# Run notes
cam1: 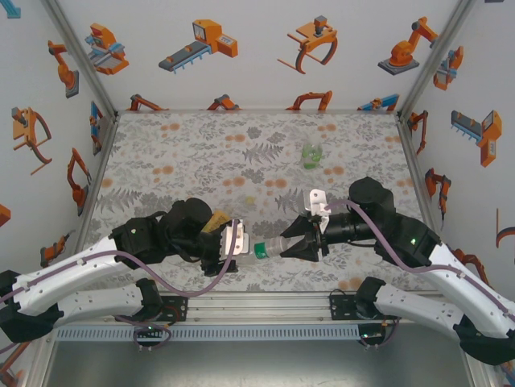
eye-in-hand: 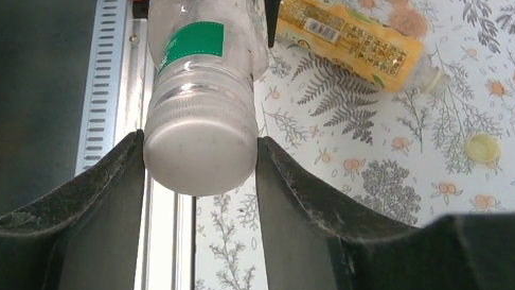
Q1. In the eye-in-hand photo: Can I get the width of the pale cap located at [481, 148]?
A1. 3.5 centimeters

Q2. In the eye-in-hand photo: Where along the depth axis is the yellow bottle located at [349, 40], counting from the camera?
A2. 43.6 centimeters

